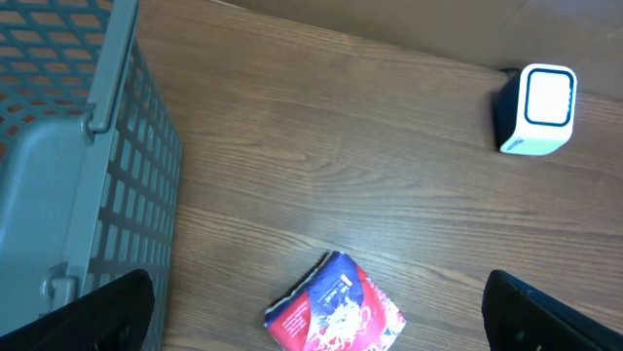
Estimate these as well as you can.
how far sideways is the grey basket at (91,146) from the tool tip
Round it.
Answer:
15 cm to the left
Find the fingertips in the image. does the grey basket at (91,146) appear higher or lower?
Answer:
Higher
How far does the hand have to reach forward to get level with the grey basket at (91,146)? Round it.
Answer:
Approximately 12 cm
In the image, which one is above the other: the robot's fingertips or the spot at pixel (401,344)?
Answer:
The robot's fingertips
